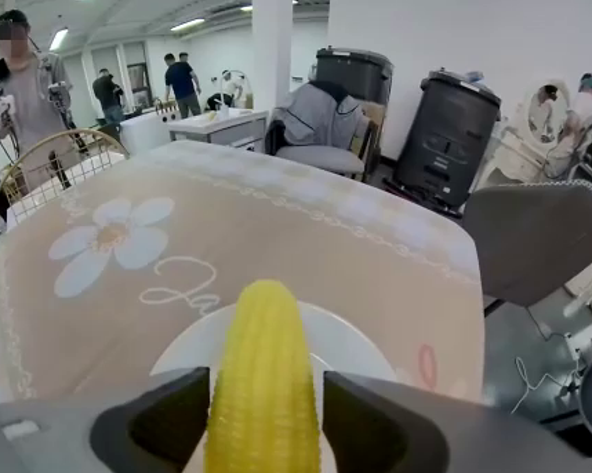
point (407,309) z distance from camera = 16.1 cm.
the corn cob at pixel (255,378) vs the white plate at pixel (348,334) closest = The corn cob.
point (388,284) camera depth = 17.9 cm.
distance from camera to point (287,80) = 168.1 cm.
point (97,333) distance from lens = 10.6 cm.
